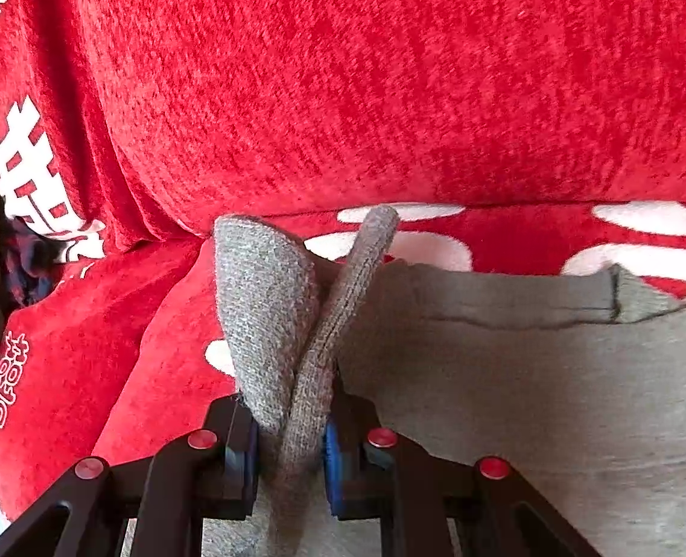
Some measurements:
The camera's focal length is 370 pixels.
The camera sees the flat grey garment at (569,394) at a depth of 143 millimetres.
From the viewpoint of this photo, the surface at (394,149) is 186 millimetres away.
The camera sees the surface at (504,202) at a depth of 214 millimetres.
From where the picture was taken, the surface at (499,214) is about 226 millimetres away.
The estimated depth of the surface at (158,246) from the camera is 427 millimetres.
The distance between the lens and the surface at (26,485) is 273 millimetres.
